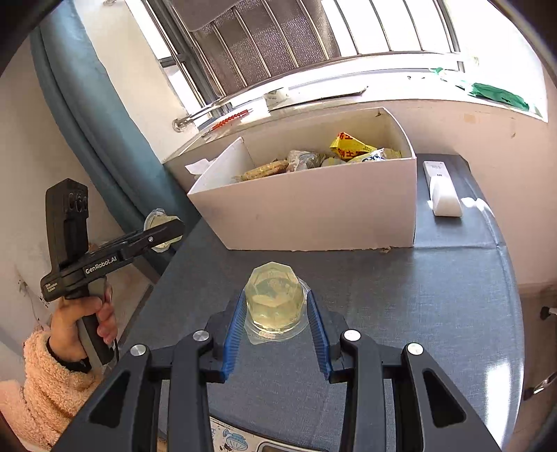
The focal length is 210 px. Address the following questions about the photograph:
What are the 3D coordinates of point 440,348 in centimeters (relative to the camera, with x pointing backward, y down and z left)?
(-13.5, 10.1, -15.5)

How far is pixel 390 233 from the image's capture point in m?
0.217

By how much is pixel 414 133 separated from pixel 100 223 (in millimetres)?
1209

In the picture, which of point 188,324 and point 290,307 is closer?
point 290,307

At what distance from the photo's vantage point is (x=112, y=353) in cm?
17.7

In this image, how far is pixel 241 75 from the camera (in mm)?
731

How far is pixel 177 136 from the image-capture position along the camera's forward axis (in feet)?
2.493

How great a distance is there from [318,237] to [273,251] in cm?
7.8

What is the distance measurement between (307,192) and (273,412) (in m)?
0.224

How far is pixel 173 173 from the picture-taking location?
2.229 feet

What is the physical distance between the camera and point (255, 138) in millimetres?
393

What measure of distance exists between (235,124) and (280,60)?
398 mm

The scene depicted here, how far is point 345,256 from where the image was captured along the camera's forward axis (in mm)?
256

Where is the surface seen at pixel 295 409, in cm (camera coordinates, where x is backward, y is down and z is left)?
(-15.3, 15.8, -2.0)

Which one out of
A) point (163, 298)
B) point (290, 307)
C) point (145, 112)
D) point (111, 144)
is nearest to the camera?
point (290, 307)

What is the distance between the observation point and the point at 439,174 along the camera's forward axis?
26.0 centimetres

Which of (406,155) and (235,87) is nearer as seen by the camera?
(406,155)

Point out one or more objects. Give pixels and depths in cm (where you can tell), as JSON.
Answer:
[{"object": "phone", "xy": [244, 443]}, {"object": "white remote-like block", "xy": [442, 189], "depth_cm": 22.4}, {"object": "blue-grey table", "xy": [400, 313], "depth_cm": 18.0}, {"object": "box", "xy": [314, 215], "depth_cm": 23.4}]
